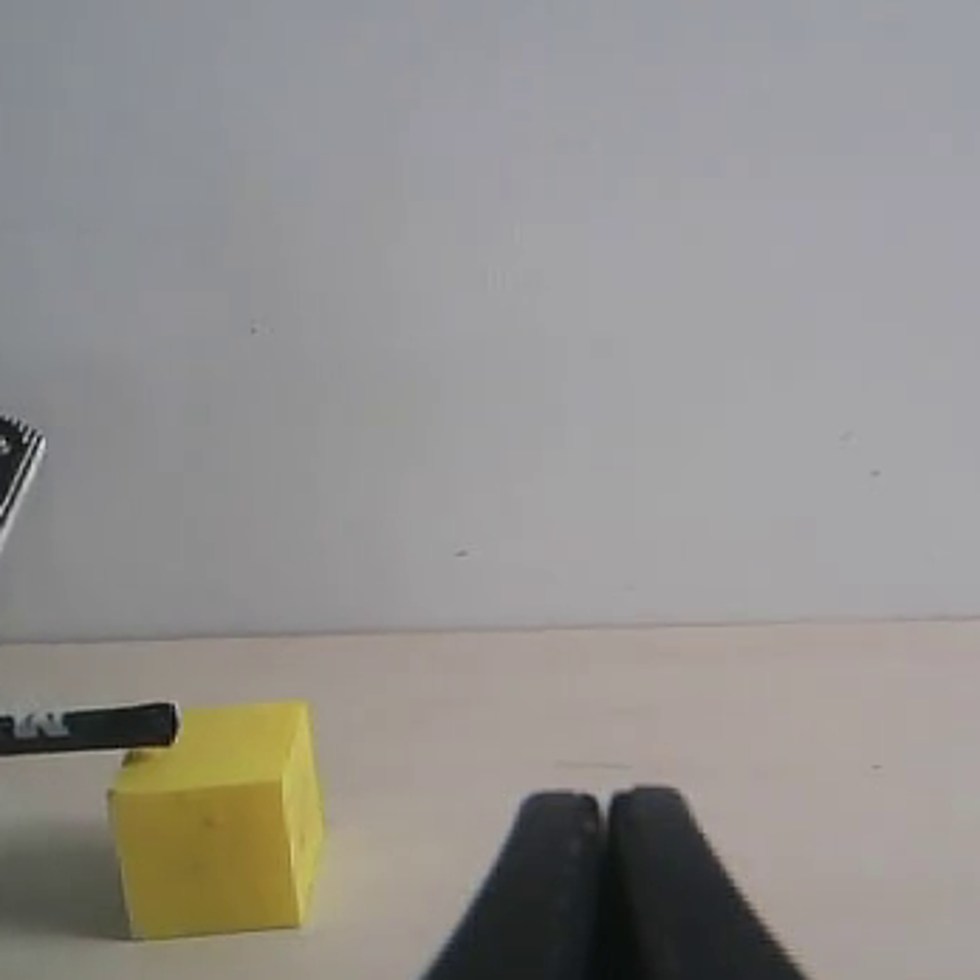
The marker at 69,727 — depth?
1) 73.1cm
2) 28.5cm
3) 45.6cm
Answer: 3
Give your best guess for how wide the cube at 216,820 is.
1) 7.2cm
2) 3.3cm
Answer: 1
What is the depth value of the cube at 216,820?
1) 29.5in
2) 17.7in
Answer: 2
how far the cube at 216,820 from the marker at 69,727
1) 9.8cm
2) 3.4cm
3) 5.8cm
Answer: 3
